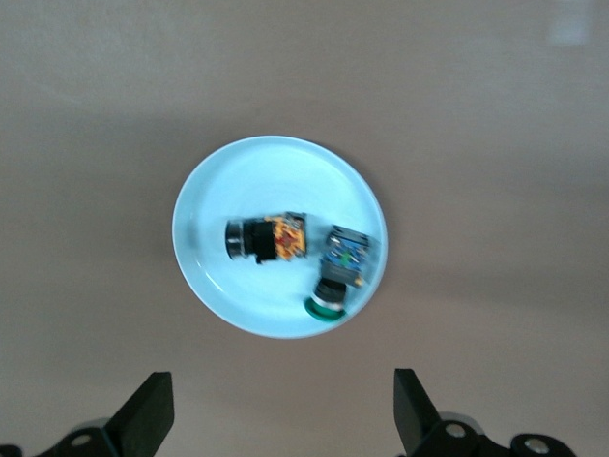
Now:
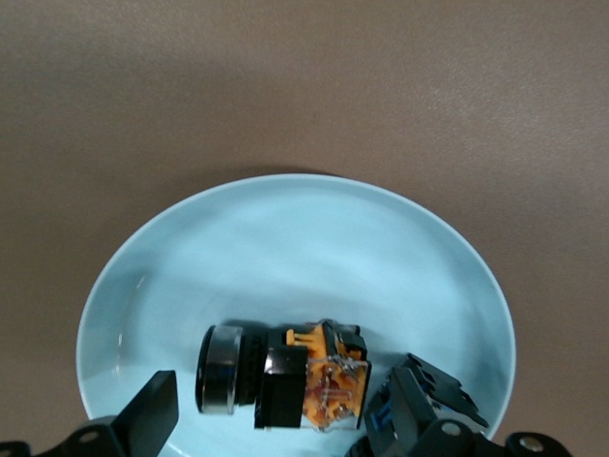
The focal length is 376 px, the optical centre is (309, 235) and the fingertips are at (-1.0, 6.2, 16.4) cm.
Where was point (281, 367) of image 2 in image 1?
[261, 230]
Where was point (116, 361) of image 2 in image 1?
[192, 252]
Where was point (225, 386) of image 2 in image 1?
[238, 245]
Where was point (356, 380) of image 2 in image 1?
[299, 231]
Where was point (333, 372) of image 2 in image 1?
[287, 229]
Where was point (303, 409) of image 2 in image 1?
[275, 249]
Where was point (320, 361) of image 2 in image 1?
[280, 224]
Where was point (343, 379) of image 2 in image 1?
[292, 232]
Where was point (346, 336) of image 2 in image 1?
[295, 214]
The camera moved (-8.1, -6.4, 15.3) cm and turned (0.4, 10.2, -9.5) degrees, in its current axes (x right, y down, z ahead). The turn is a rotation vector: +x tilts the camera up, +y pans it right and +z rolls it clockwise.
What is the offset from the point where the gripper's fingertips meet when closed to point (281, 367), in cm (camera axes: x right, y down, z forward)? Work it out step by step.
Match in image 1: (261, 230)
Lens distortion: small
With the camera's turn undone = (261, 230) rotated by (-0.4, -10.2, 9.5) degrees = (192, 219)
Disparity in y = 219 − 367 = -148 px
Pixels from centre = 219 − 235 = -16 px
Depth = (focal length × move down − pixels from centre × move ahead) / disparity = (376 × (-6.4) − (-16) × 15.3) / (-148) = (-2406.4 − (-244.8)) / (-148) = -2161.6 / (-148) = 14.6 cm
Right of the camera = (x − centre x) × depth / focal length = (281 − 309) × 14.6 / 376 = -1.1 cm
Down from the camera = (y − centre y) × depth / focal length = (367 − 235) × 14.6 / 376 = 5.1 cm
From the fingertips = (right, down, depth) − fingertips = (-1.1, 5.1, 14.6) − (-1.0, 6.2, 16.4) = (-0.1, -1.1, -1.8) cm
Would closing now pinch that exact spot? maybe
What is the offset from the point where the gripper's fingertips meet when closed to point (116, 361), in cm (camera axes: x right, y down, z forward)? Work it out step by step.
Match in image 1: (192, 252)
Lens distortion: small
With the camera's turn undone = (192, 252) rotated by (-0.4, -10.2, 9.5) degrees = (112, 229)
Disparity in y = 229 − 361 = -132 px
Pixels from centre = 229 − 235 = -6 px
Depth = (focal length × move down − pixels from centre × move ahead) / disparity = (376 × (-6.4) − (-6) × 15.3) / (-132) = (-2406.4 − (-91.8)) / (-132) = -2314.6 / (-132) = 17.5 cm
Right of the camera = (x − centre x) × depth / focal length = (116 − 309) × 17.5 / 376 = -9.0 cm
Down from the camera = (y − centre y) × depth / focal length = (361 − 235) × 17.5 / 376 = 5.9 cm
From the fingertips = (right, down, depth) − fingertips = (-9.0, 5.9, 17.5) − (-1.0, 6.2, 16.4) = (-8.0, -0.3, 1.1) cm
Would closing now pinch that exact spot? no
